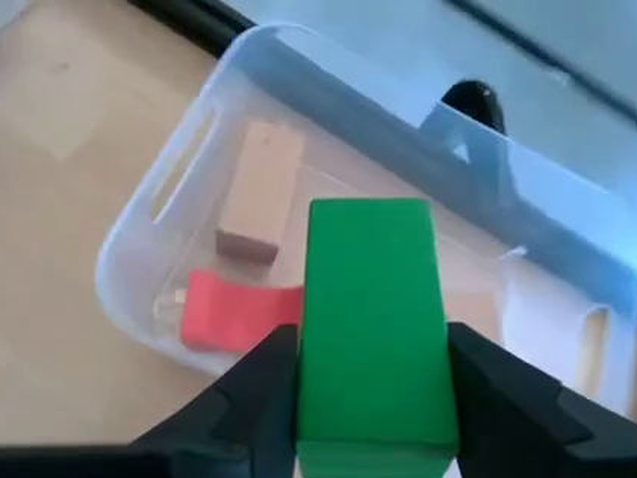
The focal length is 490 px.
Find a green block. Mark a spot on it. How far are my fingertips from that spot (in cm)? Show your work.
Where the fingertips would meet: at (367, 354), depth ≈ 10.9 cm
Green block: at (375, 400), depth ≈ 9.1 cm
Ahead = object depth − fingertip depth = 9.1 − 10.9 = -1.8 cm
Right of the fingertips ≈ 0.0 cm
Down from the fingertips ≈ 0.5 cm
Straight-line distance = √(ahead² + right² + down²) = √((-1.8)² + 0.0² + 0.5²) = 1.9 cm
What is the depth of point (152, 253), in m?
0.24
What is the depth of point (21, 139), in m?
0.24
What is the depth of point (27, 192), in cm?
23.3
